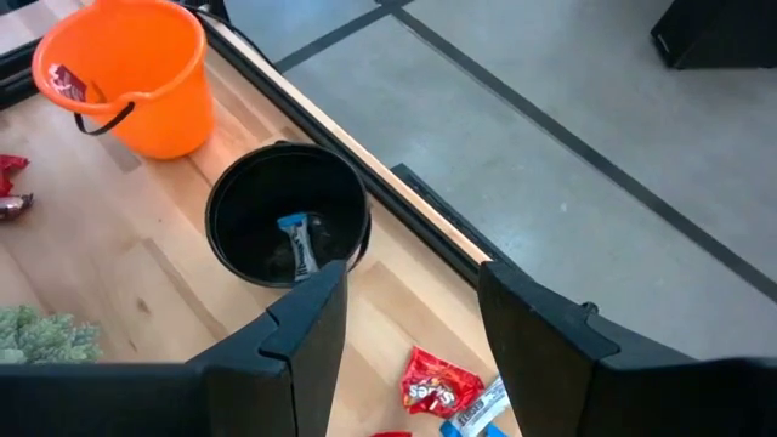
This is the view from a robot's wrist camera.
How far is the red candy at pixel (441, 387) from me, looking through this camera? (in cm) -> 38.8 cm from the camera.
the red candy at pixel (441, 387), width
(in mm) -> Looks like 69 mm.
